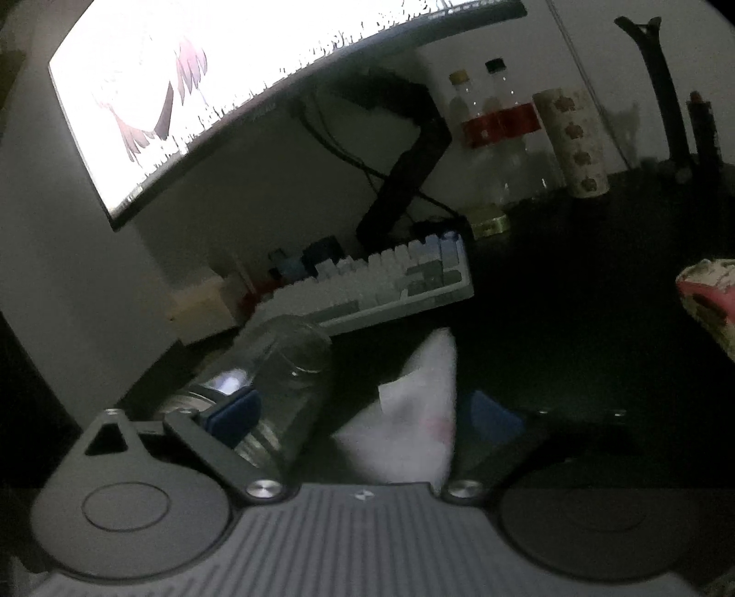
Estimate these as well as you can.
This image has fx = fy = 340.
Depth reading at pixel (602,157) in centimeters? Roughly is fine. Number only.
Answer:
35
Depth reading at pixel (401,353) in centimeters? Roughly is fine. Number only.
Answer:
29
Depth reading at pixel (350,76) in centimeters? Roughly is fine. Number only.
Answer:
42
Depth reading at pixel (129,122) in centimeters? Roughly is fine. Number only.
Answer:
33
